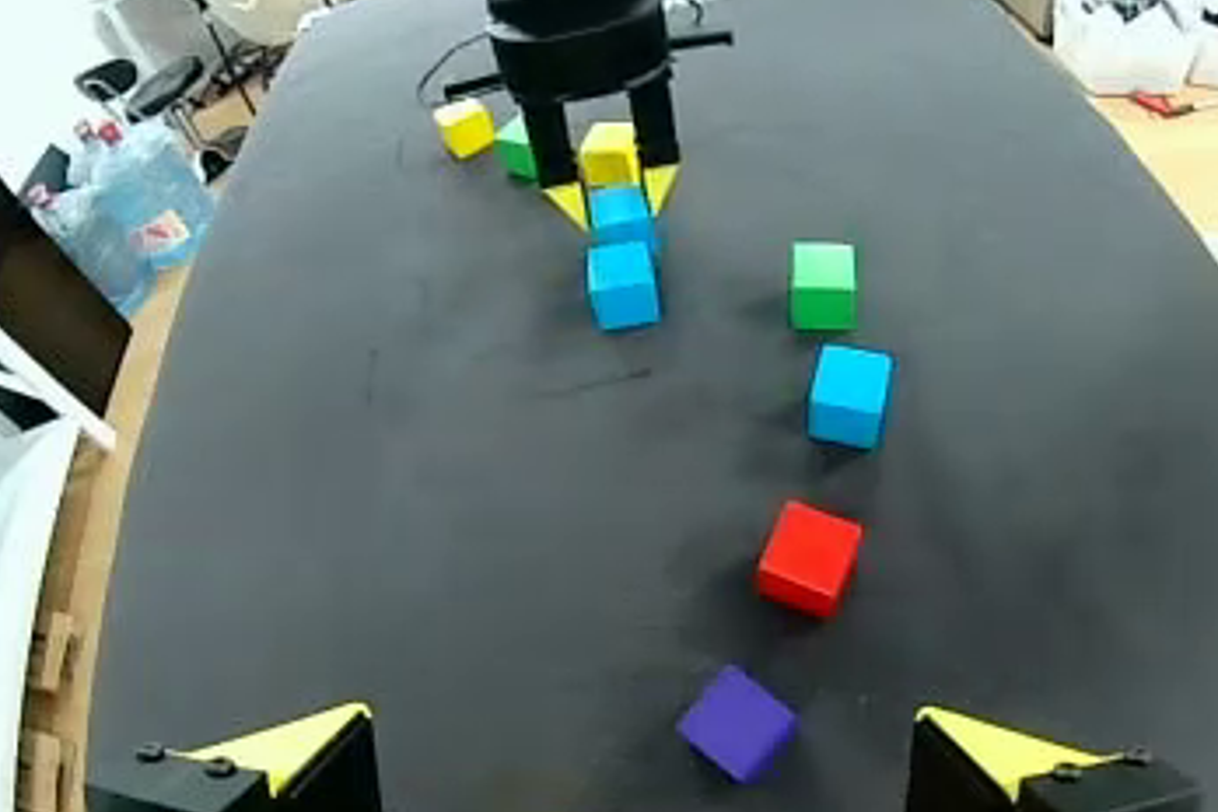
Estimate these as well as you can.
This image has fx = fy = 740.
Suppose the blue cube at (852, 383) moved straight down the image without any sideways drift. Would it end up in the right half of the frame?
Yes.

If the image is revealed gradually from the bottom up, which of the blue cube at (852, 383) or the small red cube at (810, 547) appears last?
The blue cube.

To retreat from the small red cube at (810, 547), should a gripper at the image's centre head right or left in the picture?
Left.

